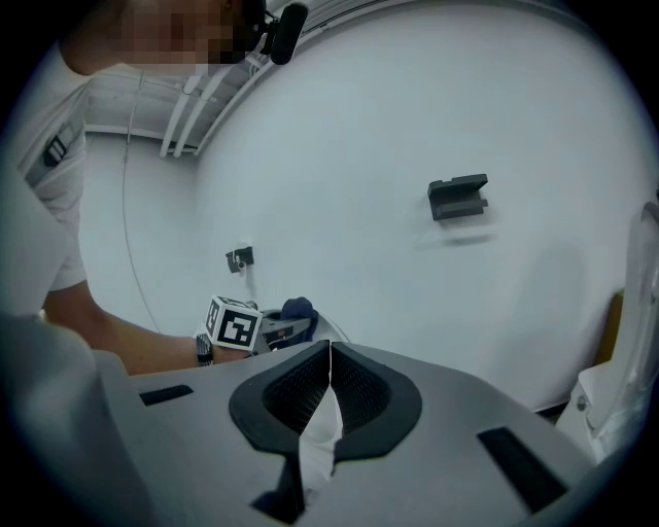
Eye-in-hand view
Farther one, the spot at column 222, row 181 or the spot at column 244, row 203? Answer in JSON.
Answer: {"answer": "spot at column 222, row 181"}
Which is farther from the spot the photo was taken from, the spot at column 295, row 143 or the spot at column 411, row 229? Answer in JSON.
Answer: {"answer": "spot at column 295, row 143"}
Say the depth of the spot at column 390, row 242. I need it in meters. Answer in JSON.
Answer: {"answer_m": 0.509}
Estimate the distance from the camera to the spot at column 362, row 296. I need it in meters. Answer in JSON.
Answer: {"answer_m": 0.581}
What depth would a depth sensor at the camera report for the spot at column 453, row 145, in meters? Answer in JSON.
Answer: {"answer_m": 0.355}
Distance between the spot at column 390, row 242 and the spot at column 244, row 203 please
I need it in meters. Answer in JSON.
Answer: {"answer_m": 0.915}
